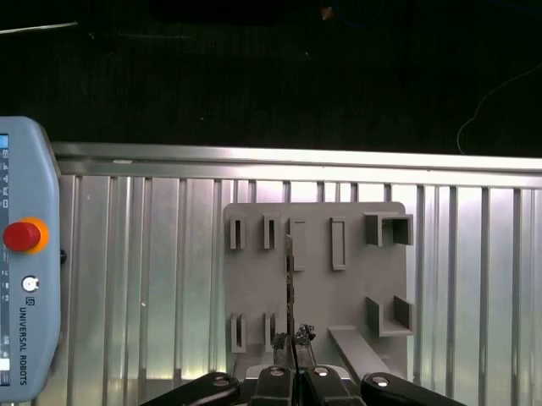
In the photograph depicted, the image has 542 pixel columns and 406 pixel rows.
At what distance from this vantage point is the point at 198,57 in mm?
1180

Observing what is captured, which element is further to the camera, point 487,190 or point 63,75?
point 63,75

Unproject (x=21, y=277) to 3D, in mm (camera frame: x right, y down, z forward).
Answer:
(-253, 71, 338)

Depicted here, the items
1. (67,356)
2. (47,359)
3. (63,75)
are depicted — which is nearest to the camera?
(47,359)

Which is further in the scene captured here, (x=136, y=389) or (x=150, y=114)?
(x=150, y=114)

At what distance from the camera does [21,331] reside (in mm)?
339

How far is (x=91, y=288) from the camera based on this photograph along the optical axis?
377mm

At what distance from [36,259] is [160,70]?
3.287 feet

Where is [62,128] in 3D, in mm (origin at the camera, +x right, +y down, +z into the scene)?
(-727, -279, 1164)

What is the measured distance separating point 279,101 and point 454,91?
2.130 ft

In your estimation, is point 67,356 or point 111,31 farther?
point 111,31

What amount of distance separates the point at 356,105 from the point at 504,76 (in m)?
0.58

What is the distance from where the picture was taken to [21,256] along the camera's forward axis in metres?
0.34

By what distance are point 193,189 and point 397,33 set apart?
118.0 centimetres

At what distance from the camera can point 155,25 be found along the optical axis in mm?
1176

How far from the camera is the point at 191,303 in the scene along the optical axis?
1.249 feet

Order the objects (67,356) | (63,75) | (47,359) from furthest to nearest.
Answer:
(63,75) > (67,356) > (47,359)

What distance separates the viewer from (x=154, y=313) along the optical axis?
1.247 feet

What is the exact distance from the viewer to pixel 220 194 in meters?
0.39

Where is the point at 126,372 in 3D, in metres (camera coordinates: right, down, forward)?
(-0.163, 0.188, 0.377)

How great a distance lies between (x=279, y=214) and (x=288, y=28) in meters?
1.06

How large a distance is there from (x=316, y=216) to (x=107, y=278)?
24.8 centimetres

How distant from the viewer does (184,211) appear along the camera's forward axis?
0.38 meters
